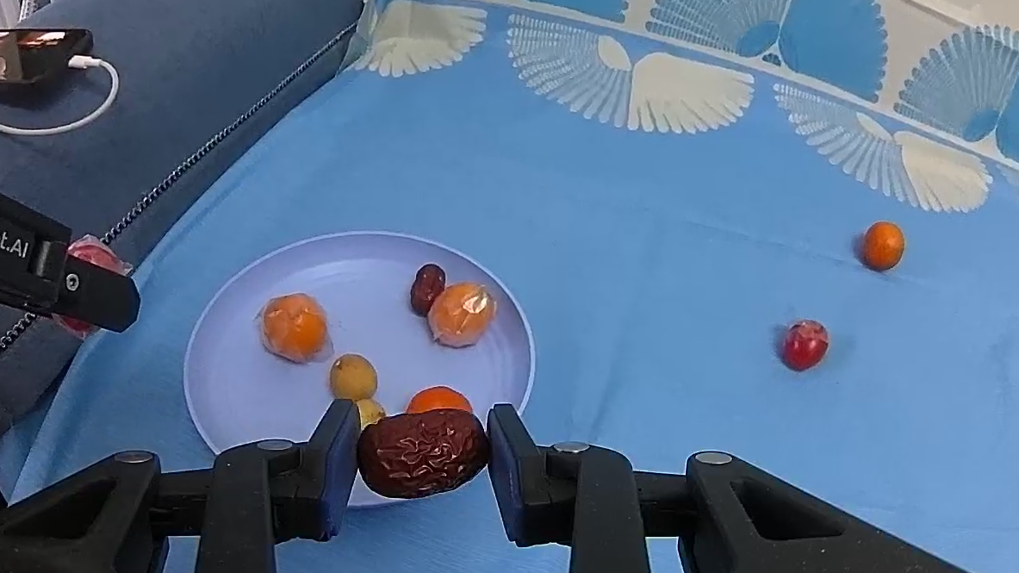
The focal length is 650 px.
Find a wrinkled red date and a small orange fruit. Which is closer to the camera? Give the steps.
Wrinkled red date: pixel (422, 452), depth ≈ 12.9 cm
Small orange fruit: pixel (882, 245), depth ≈ 39.8 cm
Compare the depths: 12.9 < 39.8
Closer: wrinkled red date
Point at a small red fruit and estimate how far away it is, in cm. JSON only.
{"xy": [804, 345], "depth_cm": 35.0}
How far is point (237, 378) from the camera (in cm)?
35.7
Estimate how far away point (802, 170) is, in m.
0.502
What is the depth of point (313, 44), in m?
0.601
